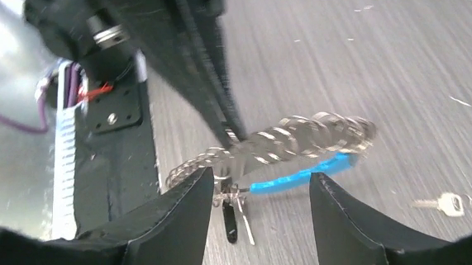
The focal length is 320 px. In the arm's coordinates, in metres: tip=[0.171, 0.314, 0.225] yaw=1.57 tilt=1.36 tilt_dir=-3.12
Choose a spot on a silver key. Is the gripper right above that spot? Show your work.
Silver key: at (449, 203)
Where the gripper would land: (282, 250)
Offset right in the image ≈ 0.175 m
Offset up in the image ≈ 0.044 m
Image right, in the arm's axes = (cos(yaw), sin(yaw)) = (cos(1.57), sin(1.57)) = (0.001, 1.000)
Image up, in the arm's axes = (-sin(yaw), cos(yaw)) = (-1.000, 0.001)
Move = offset right × image right + offset up × image up = 0.175 × (0.001, 1.000) + 0.044 × (-1.000, 0.001) = (-0.044, 0.175) m
Goal = tip + move = (0.171, 0.314) + (-0.044, 0.175) = (0.127, 0.489) m
Distance to move = √((-0.044)² + 0.175²) = 0.180 m
Lined up (within 0.02 m)? 0.180 ≥ 0.02, so no
